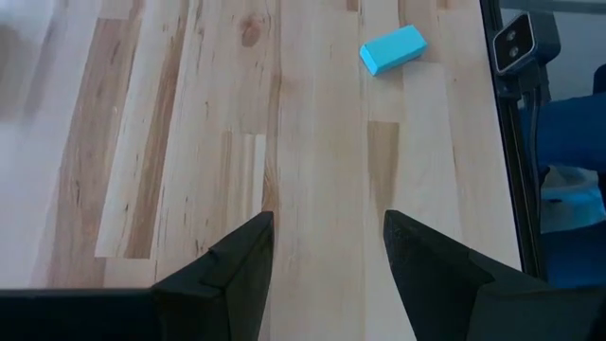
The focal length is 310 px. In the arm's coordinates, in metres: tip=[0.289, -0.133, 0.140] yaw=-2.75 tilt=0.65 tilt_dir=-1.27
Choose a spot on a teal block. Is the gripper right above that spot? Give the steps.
Teal block: at (396, 47)
Spot straight below the gripper: (306, 251)
Gap right in the image ~ 0.089 m
Gap up in the image ~ 0.194 m
Image right, in the arm's axes = (cos(yaw), sin(yaw)) = (cos(-2.75), sin(-2.75)) = (-0.924, -0.382)
Image up, in the arm's axes = (-sin(yaw), cos(yaw)) = (0.382, -0.924)
Move = gap right * image right + gap up * image up = 0.089 * (-0.924, -0.382) + 0.194 * (0.382, -0.924) = (-0.008, -0.213) m
Goal = tip + move = (0.289, -0.133) + (-0.008, -0.213) = (0.281, -0.346) m
Length of the move = sqrt((-0.008)**2 + (-0.213)**2) = 0.213 m
Lined up (within 0.02 m)? 0.213 >= 0.02, so no
